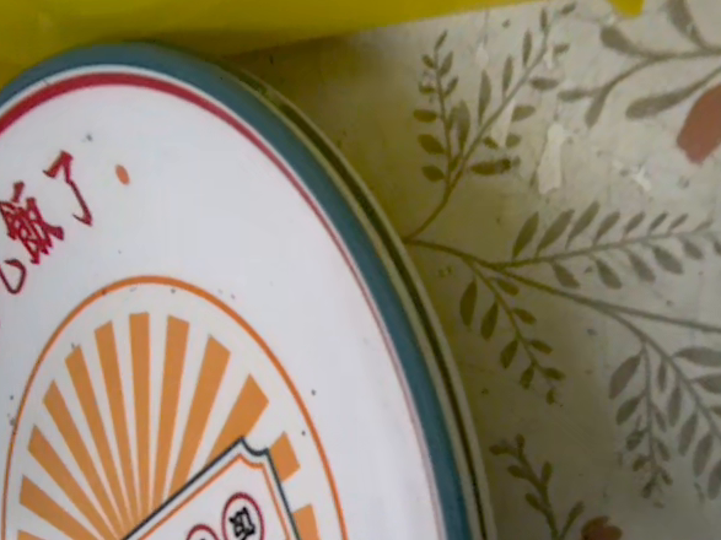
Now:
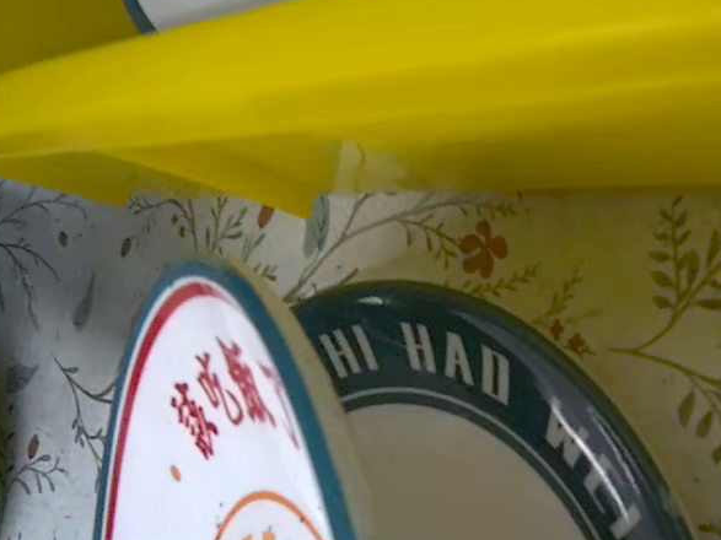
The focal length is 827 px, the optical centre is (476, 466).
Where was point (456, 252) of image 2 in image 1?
hidden
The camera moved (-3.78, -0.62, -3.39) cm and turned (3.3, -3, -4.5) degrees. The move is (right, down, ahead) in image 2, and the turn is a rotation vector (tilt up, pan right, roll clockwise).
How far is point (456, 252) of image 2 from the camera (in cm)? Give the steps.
Match in image 1: hidden, so can't triangulate
Estimated depth ≈ 21.9 cm
